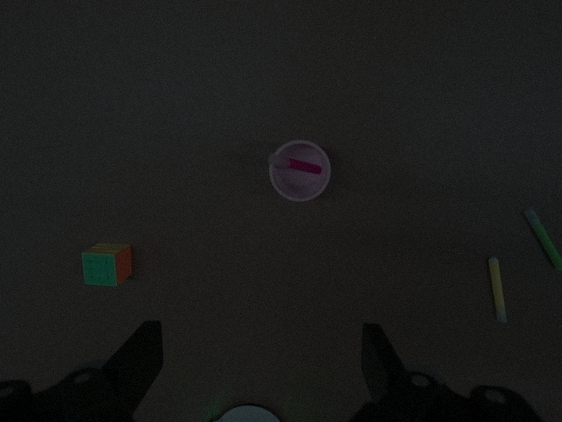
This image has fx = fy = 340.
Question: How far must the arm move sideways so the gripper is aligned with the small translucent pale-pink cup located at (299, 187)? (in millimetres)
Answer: Approximately 38 mm to the right.

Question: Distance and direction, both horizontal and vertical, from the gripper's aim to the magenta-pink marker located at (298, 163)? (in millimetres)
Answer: Shift 33 mm to the right and 109 mm up.

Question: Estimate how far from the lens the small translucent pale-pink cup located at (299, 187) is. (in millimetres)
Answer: Around 595 mm.

